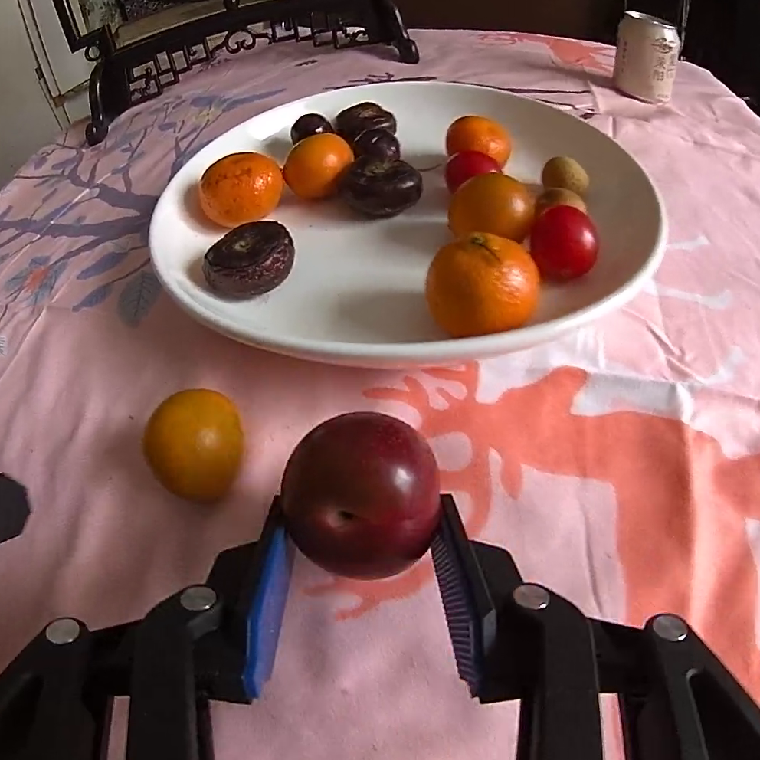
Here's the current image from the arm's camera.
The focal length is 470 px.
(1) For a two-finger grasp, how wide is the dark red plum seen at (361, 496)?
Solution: ~0.038 meters
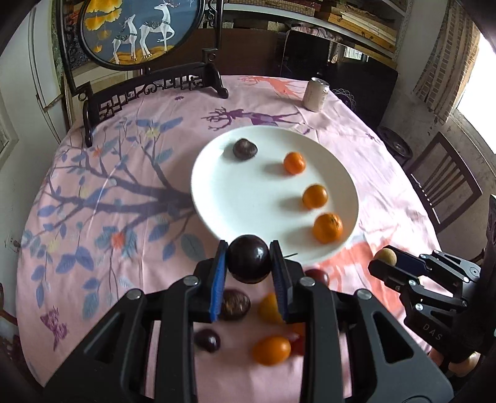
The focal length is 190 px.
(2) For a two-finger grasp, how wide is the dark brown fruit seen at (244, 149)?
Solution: ~0.038 meters
